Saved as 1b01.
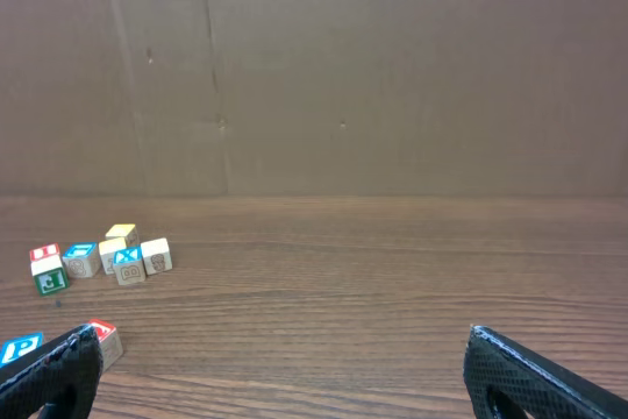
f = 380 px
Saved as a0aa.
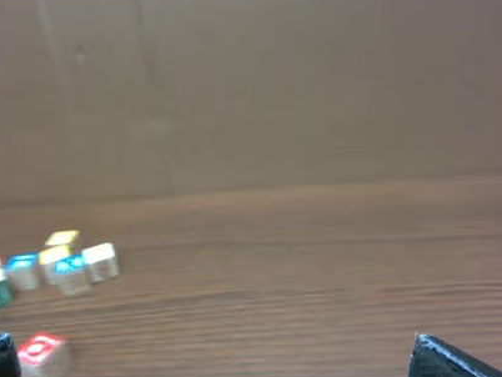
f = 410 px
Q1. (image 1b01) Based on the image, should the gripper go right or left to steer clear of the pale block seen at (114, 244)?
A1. right

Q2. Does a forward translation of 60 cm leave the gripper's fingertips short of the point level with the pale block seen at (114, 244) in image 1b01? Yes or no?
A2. No

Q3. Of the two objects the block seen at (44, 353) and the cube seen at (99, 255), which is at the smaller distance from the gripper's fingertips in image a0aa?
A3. block

